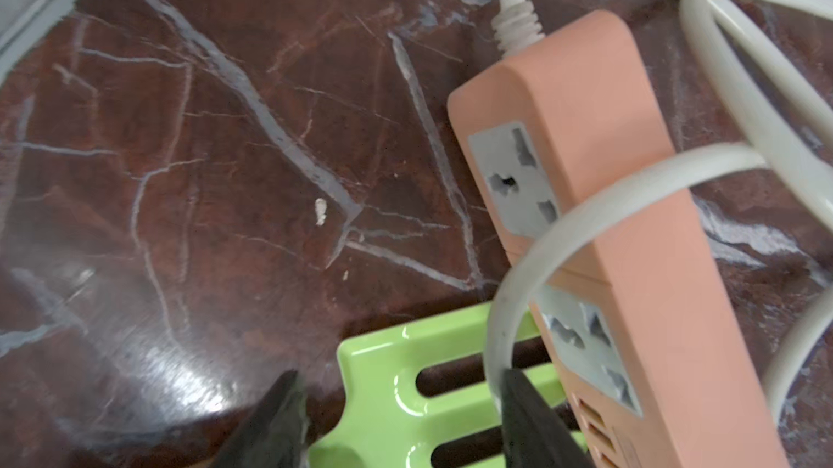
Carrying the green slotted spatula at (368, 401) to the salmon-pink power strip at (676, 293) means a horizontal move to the right in the frame.
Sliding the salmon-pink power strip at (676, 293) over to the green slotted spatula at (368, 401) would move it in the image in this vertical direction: down.
